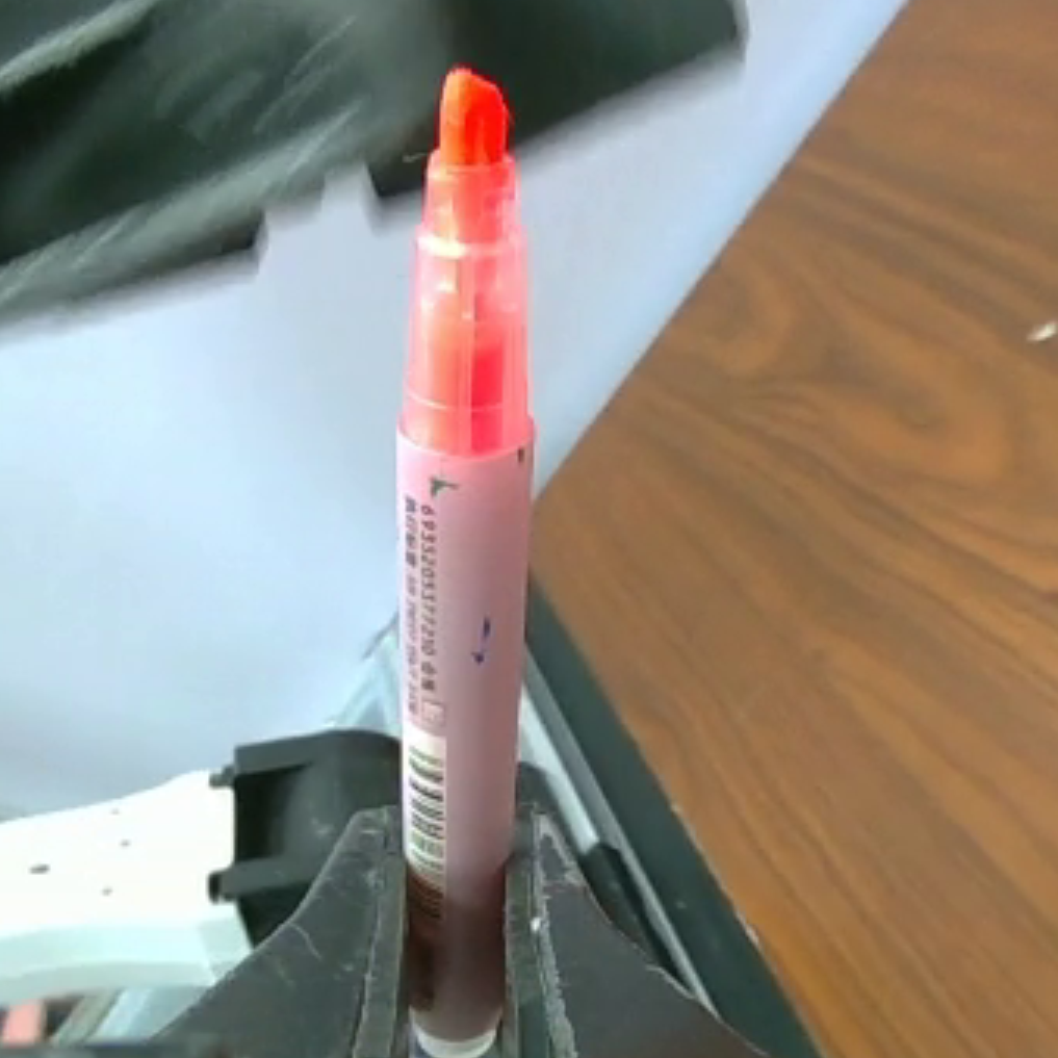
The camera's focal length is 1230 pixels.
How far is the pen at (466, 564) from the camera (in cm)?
10.2
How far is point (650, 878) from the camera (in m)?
0.479
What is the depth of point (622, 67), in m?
0.182
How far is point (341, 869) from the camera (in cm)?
12.0
